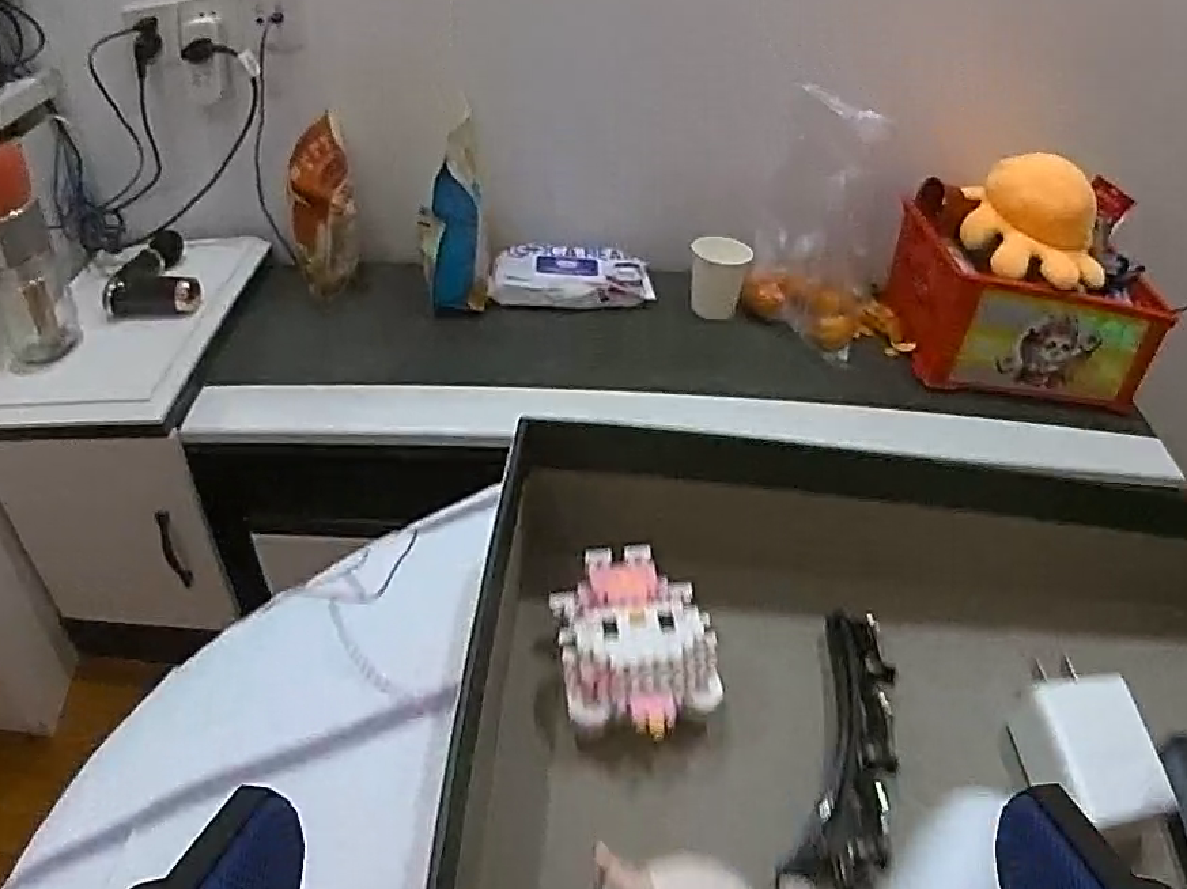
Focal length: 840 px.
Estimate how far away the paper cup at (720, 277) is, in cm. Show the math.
Physical size ~ 10.6 cm
Opposite edges: (718, 322), (723, 236)
Size in the image = sqrt((723 - 718)**2 + (322 - 236)**2) = 86 px
Depth = focal length * physical size / size in the image = 840 * 10.6 / 86 = 103.5 cm
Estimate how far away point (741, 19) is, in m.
0.833
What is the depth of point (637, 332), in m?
0.957
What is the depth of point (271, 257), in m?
1.009
